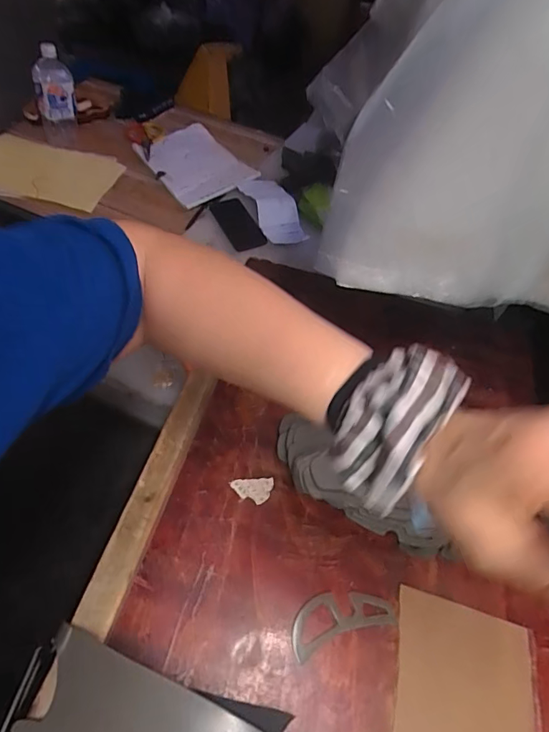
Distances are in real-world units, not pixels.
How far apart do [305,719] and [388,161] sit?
45.3cm

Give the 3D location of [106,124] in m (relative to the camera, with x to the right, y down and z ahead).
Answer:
(-0.441, -0.633, 1.148)

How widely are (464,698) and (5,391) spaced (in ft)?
1.47

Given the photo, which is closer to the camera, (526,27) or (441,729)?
(526,27)

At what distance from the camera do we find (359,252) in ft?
1.33

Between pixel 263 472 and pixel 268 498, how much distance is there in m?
0.03

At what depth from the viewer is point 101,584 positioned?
412 mm

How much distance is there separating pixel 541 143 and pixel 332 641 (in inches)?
17.17

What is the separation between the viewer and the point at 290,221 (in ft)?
3.38

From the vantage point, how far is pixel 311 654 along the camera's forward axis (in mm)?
424

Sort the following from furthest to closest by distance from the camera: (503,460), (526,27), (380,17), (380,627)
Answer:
1. (380,17)
2. (380,627)
3. (526,27)
4. (503,460)

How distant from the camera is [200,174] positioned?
1087 mm

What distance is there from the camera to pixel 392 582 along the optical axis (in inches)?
18.27

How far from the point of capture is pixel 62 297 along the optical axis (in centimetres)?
22.6

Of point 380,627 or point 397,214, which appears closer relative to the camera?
point 397,214

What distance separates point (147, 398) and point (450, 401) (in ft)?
3.66

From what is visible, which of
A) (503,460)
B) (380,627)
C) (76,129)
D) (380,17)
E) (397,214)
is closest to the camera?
(503,460)

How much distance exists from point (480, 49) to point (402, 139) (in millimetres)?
68

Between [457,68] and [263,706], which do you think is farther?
[263,706]

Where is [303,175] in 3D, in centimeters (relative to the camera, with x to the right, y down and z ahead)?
(6.3, -44.1, 104.5)

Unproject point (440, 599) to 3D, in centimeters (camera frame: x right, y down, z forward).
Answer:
(15.4, 21.8, 45.8)

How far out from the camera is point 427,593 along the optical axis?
1.511 feet

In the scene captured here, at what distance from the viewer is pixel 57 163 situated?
43.29 inches
